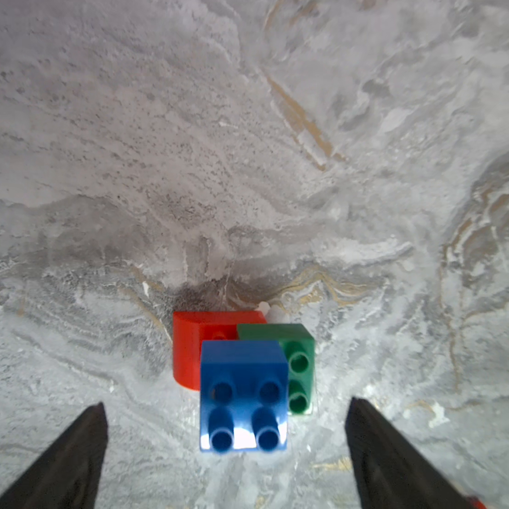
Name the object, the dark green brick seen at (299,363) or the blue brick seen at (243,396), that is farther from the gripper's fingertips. the dark green brick
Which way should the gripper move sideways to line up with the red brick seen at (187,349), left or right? left
